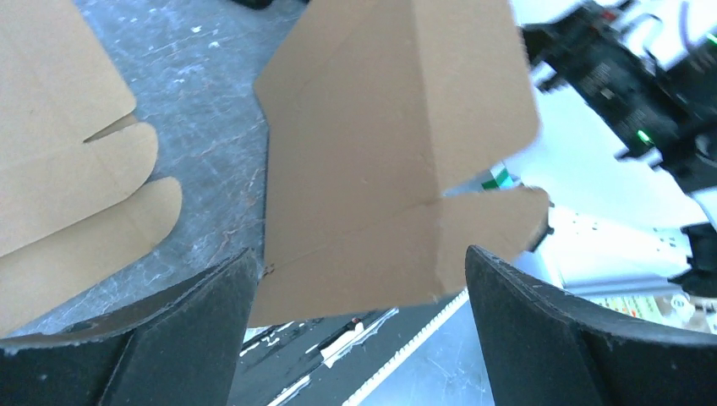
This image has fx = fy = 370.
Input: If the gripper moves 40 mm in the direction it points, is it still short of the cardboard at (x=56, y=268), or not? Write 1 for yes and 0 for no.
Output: 1
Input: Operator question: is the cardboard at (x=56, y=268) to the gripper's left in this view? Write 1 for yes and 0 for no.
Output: 1
